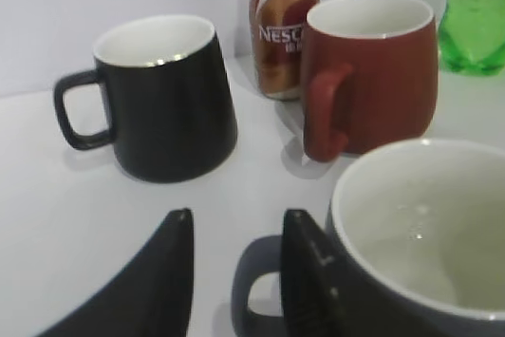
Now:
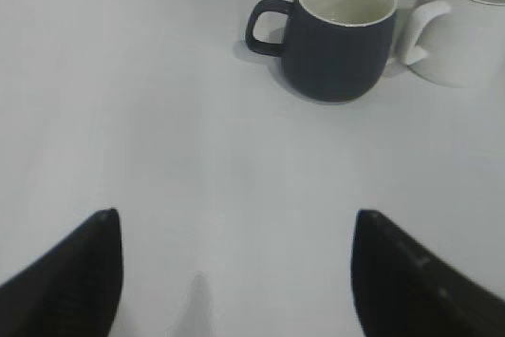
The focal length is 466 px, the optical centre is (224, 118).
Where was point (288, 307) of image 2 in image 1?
out of view
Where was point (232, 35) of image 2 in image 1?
[207, 293]
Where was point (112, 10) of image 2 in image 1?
out of view
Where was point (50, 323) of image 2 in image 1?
on the gripper
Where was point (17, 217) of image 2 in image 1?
out of view
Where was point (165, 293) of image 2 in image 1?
out of view
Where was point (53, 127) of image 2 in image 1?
out of view
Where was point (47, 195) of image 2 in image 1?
out of view
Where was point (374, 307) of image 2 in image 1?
on the gripper
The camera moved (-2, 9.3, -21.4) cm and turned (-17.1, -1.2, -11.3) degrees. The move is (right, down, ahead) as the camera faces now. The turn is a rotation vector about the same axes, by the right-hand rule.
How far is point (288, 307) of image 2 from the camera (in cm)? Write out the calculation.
In image 1: out of view, so can't triangulate
Estimated depth ≈ 27.8 cm
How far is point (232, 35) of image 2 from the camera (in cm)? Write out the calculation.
In image 1: (207, 293)
Lens distortion: small
Without the rotation = (207, 293) rotated by (17.1, 1.2, 11.3) degrees = (199, 142)
Shift in y = 142 − 35 = 107 px
Pixels from centre = 142 − 118 = 24 px
Depth = (focal length × move down − pixels from centre × move ahead) / shift = (466 × 9.3 − 24 × (-21.4)) / 107 = (4333.8 − (-513.6)) / 107 = 4847.4 / 107 = 45.3 cm
